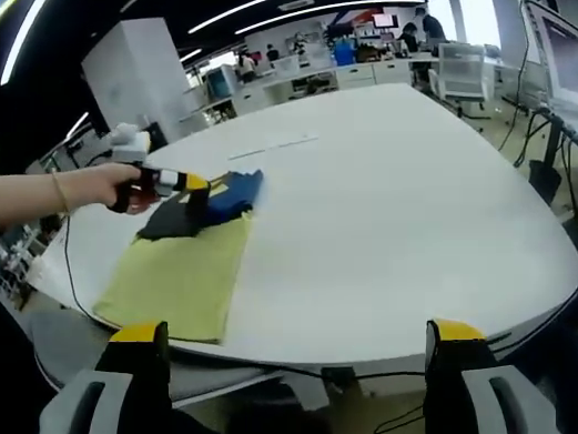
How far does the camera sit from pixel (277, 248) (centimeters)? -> Roughly 35.7 cm from the viewpoint.
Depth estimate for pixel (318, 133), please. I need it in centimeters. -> Its depth is about 65.9 cm.
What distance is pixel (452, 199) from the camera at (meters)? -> I'd say 0.306 m.
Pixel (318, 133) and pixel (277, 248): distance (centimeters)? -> Roughly 43.4 cm.
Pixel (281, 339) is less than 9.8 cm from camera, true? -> no
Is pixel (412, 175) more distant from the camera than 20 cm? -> yes
